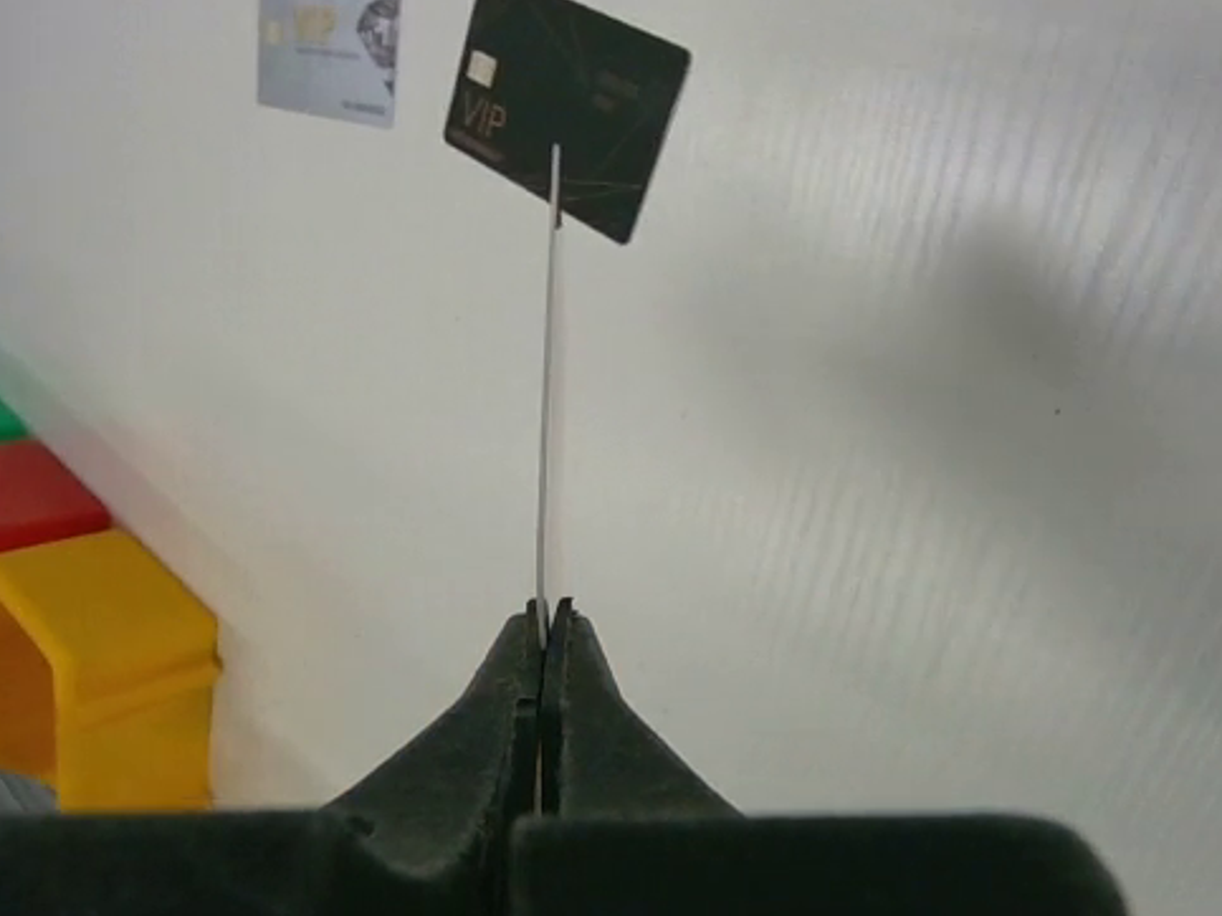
object width the black card = 2.1 inches
